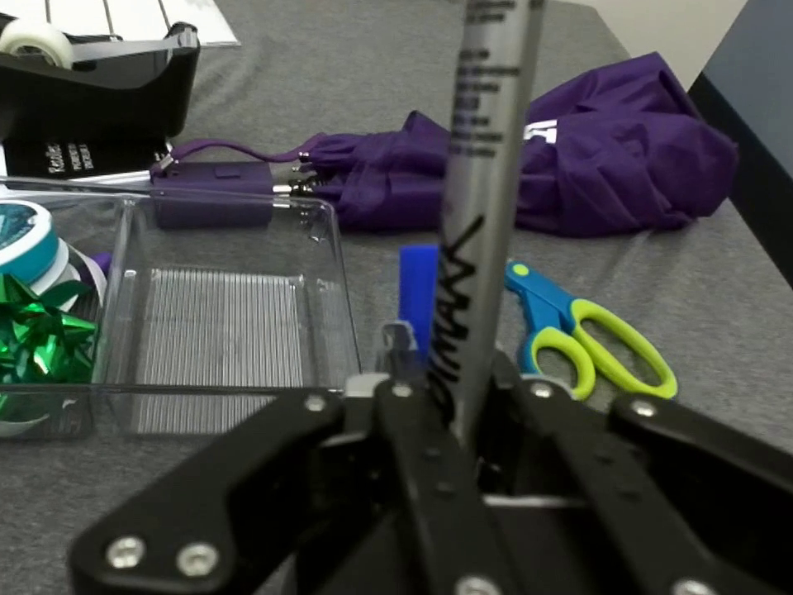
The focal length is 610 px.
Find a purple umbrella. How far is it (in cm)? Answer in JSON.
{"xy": [614, 173], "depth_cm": 41.6}
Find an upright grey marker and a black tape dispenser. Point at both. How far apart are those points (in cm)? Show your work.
Upright grey marker: at (488, 157), depth ≈ 11.6 cm
Black tape dispenser: at (60, 91), depth ≈ 36.8 cm
Gap in the image plane ≈ 21.8 cm
Depth gap = 36.8 - 11.6 = 25.2 cm
Straight-line distance = √(gap in the image plane² + depth gap²) = √(21.8² + 25.2²) = 33.3 cm
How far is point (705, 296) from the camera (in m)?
0.43
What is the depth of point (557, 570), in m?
0.08
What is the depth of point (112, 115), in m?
0.39
